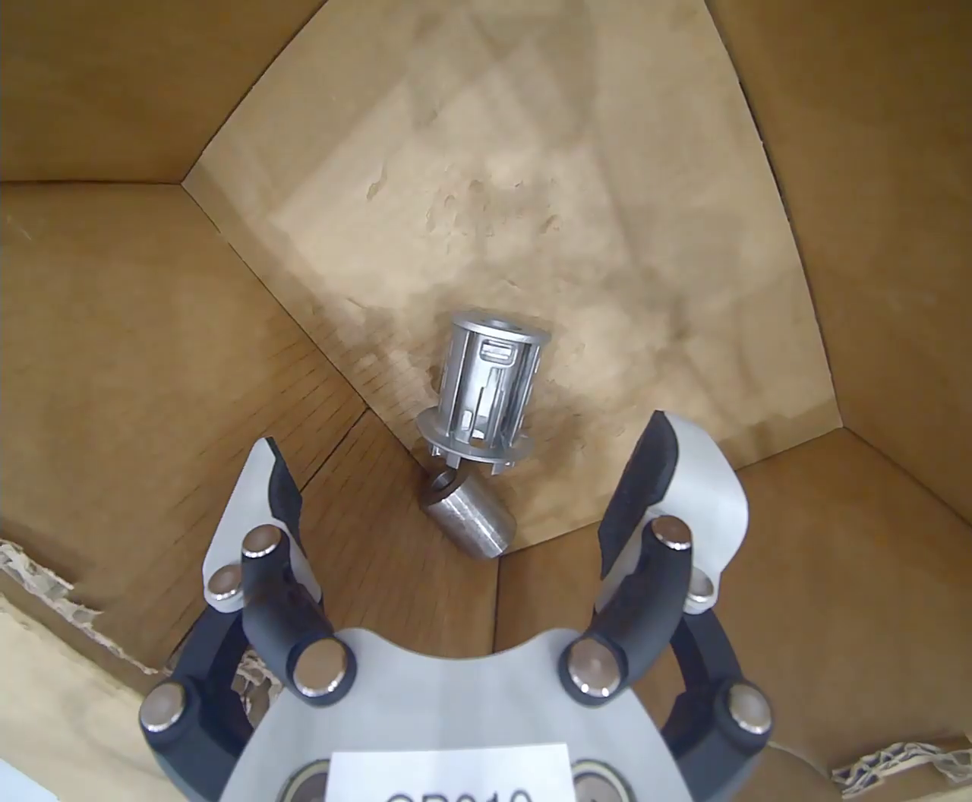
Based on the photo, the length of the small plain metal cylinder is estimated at 6 cm.
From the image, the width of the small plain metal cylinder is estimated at 3 cm.
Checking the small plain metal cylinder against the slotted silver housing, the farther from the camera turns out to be the small plain metal cylinder.
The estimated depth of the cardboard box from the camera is 12 cm.
